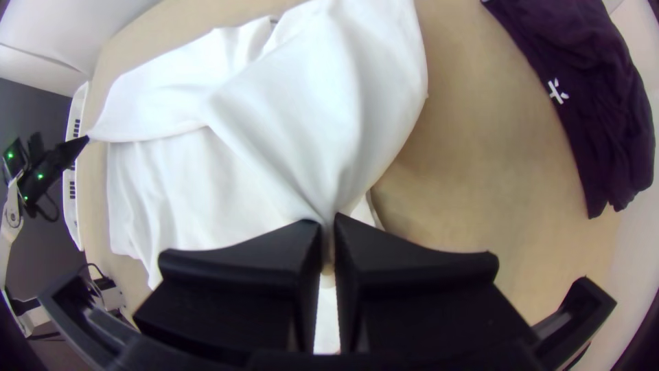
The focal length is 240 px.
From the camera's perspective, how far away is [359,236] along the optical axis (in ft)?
0.228

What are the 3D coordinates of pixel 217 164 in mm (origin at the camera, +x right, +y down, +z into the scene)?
(-126, 8, 243)

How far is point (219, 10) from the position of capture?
0.275 meters

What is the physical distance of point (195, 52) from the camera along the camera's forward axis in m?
0.255

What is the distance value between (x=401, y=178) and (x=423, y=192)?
0.94 inches

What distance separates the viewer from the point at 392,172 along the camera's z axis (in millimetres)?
205

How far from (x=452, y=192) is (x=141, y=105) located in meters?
0.435

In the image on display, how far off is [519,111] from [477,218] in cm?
11.6

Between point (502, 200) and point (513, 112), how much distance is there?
0.088m

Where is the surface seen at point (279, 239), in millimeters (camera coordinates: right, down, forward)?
(-15, 25, 68)

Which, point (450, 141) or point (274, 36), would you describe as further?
point (274, 36)

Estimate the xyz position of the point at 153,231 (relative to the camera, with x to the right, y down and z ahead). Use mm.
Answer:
(-260, 110, 263)

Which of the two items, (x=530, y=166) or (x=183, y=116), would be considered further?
(x=183, y=116)

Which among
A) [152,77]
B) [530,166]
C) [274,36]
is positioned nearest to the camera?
[530,166]

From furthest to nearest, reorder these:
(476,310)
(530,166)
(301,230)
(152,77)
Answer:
(152,77)
(530,166)
(301,230)
(476,310)

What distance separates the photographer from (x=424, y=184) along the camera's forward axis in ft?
0.649

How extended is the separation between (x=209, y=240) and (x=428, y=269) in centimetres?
26.8

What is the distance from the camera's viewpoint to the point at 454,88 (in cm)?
19.6

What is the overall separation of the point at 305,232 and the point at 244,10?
31.1 cm

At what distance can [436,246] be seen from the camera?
0.190 metres

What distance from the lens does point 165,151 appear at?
26.3cm

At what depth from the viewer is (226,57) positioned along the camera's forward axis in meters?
0.237

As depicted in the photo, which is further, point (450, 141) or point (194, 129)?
point (194, 129)
